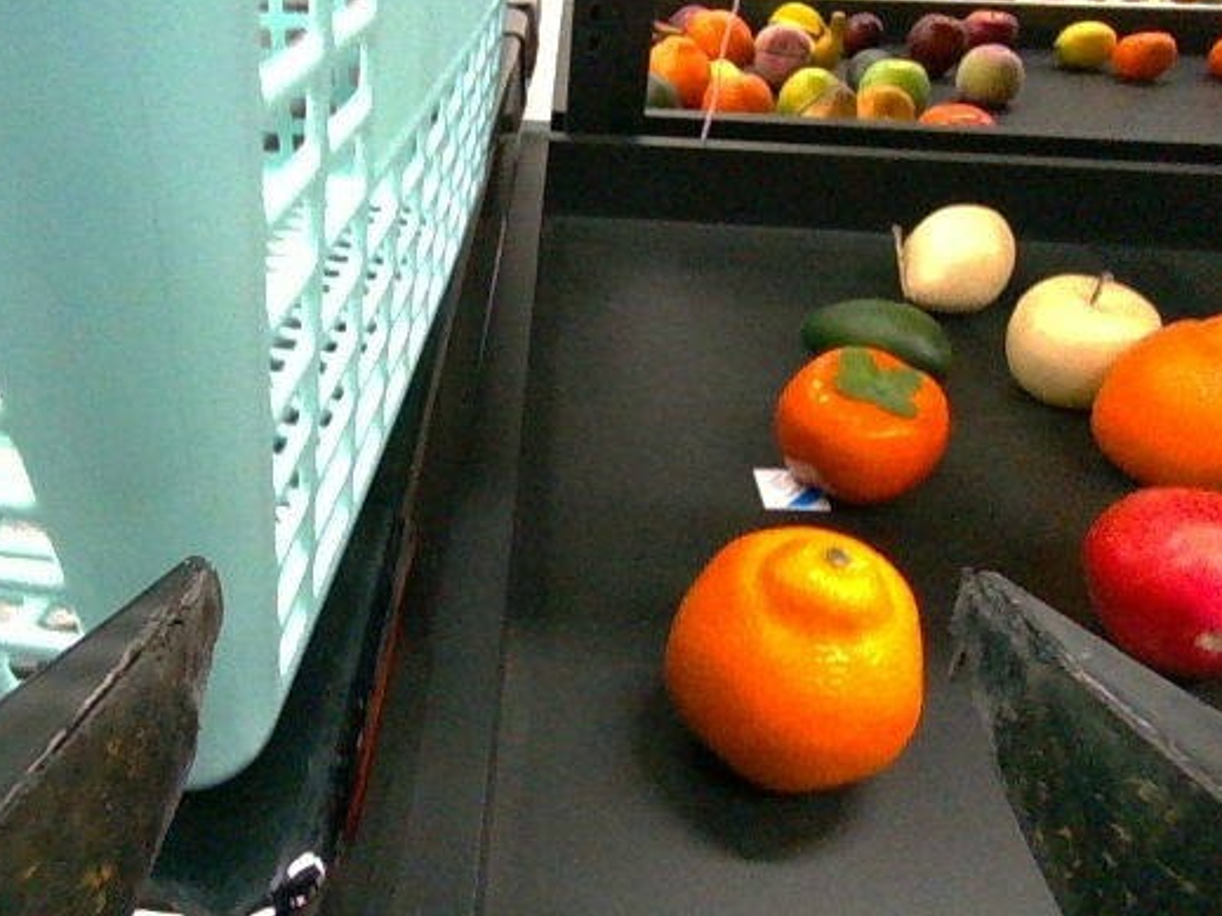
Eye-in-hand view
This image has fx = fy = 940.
Query: The large orange — how wide is it in reality? No need to be exact.
Result: Maybe 86 mm.
Query: What's the camera's distance to the large orange? No need to be exact.
Result: 302 mm from the camera.
Query: Estimate the distance from the camera to the mint plastic basket. No need to be exact.
Result: The depth is 114 mm.
